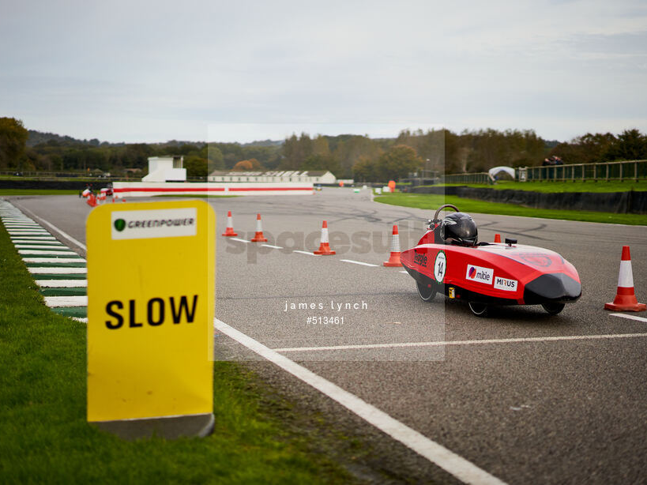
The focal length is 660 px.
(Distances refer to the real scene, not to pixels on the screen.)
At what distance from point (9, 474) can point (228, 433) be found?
44.1 inches

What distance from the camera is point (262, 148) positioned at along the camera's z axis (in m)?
12.2

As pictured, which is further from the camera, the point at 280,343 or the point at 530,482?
the point at 280,343

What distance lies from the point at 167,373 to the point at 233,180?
183 feet

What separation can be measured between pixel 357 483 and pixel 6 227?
19490 millimetres

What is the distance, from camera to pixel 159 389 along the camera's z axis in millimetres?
3627

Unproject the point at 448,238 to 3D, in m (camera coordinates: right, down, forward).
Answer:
(1.52, -0.05, 8.02)

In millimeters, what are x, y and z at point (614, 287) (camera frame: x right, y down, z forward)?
(4107, 642, 9288)

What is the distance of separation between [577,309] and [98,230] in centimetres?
597

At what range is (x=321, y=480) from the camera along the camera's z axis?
3.16 meters

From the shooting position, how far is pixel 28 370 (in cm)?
486

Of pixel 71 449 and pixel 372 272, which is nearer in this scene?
pixel 71 449

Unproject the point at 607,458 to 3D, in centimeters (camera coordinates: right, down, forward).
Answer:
(151, 115, 349)

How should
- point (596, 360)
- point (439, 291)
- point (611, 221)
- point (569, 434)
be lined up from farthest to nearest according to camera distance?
point (611, 221), point (439, 291), point (596, 360), point (569, 434)

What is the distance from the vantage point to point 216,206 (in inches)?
1464

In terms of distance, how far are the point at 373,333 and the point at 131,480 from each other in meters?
3.68

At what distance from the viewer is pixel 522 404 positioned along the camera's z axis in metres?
4.35

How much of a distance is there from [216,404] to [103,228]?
1.40m

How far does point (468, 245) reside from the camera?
7.91 metres

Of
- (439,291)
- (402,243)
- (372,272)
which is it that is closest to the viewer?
(439,291)

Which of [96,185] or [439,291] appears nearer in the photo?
[439,291]

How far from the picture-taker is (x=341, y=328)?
6.72 m

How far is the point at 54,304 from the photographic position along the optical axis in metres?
7.77
